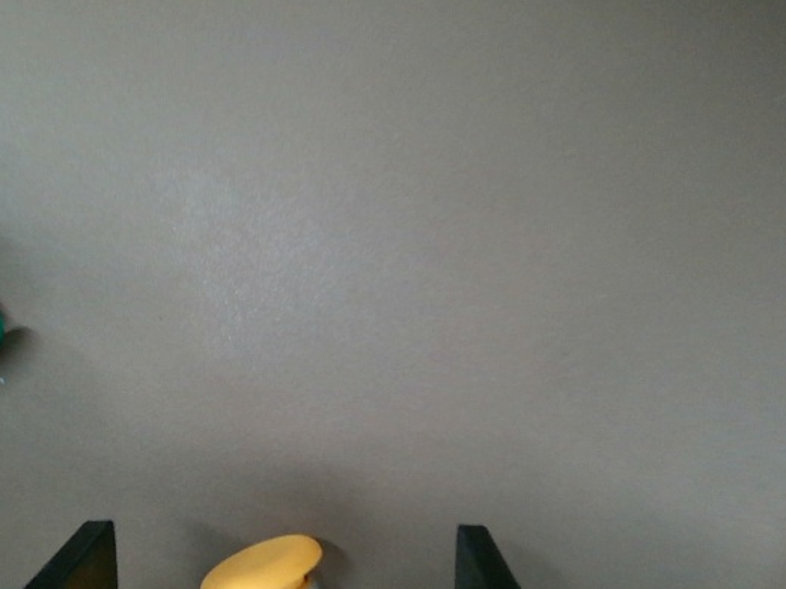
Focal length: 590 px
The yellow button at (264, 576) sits 16 mm from the gripper's fingertips.
